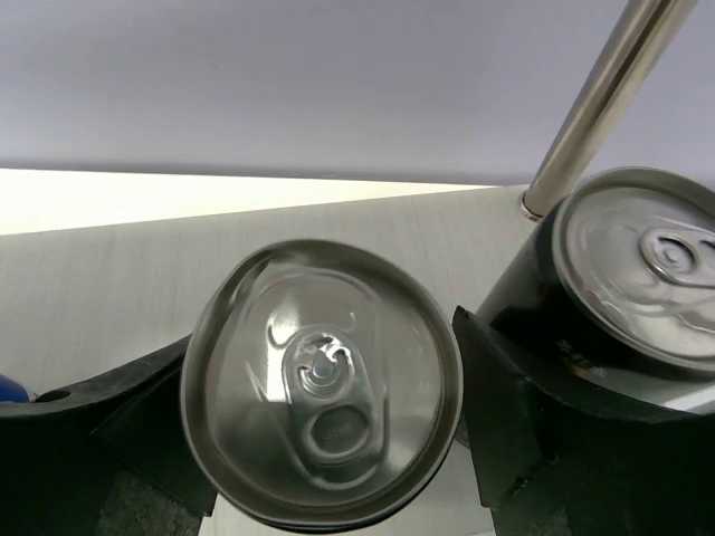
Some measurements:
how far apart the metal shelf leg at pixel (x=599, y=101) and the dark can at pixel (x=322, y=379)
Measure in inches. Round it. about 8 inches
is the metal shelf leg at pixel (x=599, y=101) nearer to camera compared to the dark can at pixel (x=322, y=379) no
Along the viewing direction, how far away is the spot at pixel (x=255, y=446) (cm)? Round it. about 8 centimetres
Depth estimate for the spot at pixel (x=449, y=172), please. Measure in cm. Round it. about 38 centimetres
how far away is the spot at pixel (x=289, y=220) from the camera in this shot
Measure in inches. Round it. about 11 inches
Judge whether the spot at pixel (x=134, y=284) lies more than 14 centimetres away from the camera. yes
